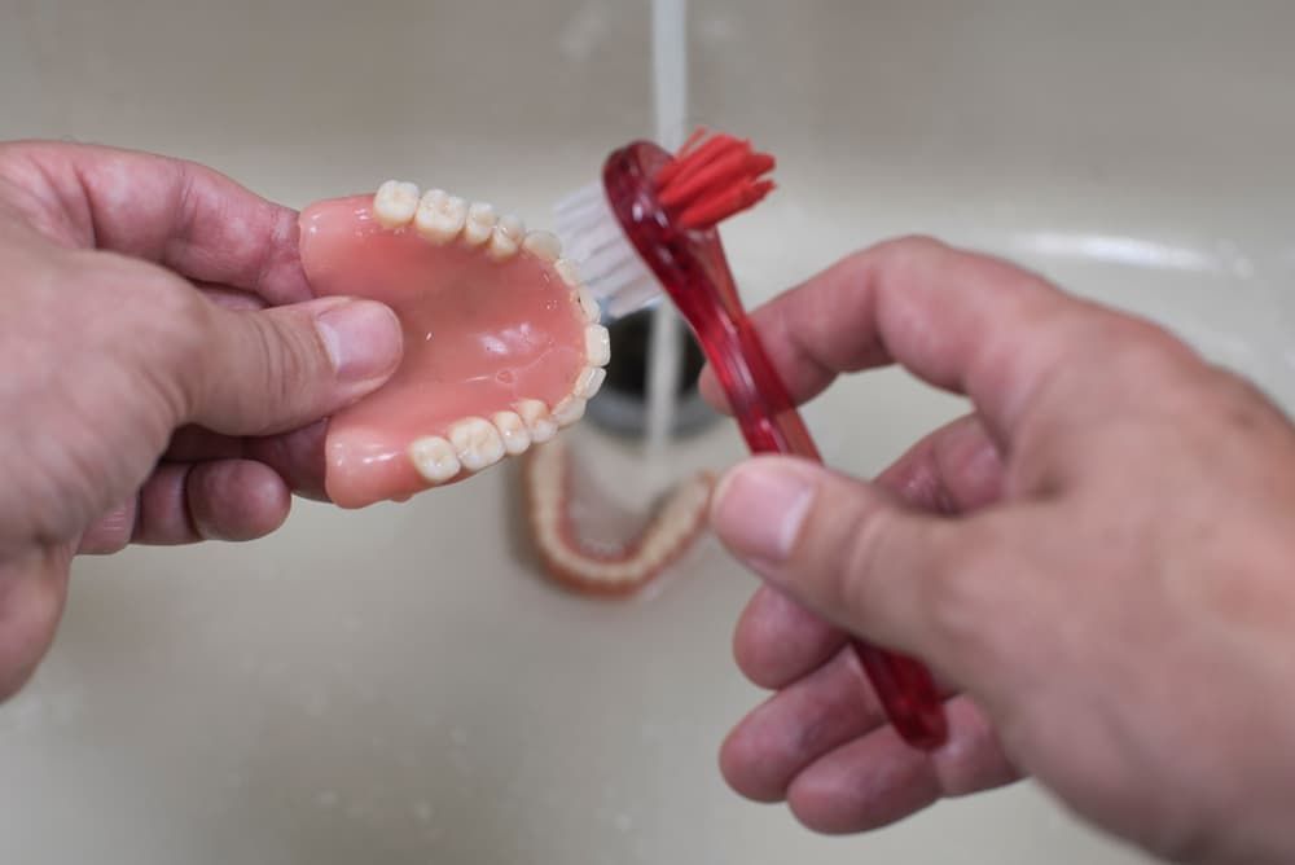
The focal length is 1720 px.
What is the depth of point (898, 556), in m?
0.28
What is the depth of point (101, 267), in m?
0.30
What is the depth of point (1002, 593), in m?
0.26
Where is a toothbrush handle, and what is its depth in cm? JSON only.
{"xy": [794, 437], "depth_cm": 34.1}
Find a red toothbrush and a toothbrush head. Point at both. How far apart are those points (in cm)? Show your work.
Red toothbrush: pixel (697, 276), depth ≈ 35.2 cm
Toothbrush head: pixel (661, 215), depth ≈ 34.7 cm
Gap in the image plane ≈ 1.4 cm
Depth gap = 35.2 - 34.7 = 0.5 cm
Straight-line distance = √(gap in the image plane² + depth gap²) = √(1.4² + 0.5²) = 1.5 cm
